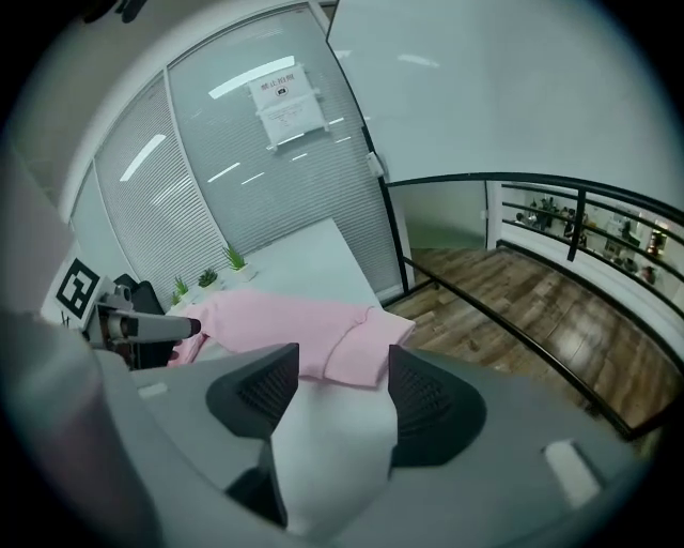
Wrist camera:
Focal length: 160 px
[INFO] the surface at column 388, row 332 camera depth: 14cm
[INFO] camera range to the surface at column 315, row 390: 13cm
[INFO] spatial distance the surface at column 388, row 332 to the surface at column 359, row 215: 93cm
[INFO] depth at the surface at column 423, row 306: 107cm
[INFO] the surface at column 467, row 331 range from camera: 78cm
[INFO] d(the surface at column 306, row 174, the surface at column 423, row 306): 115cm
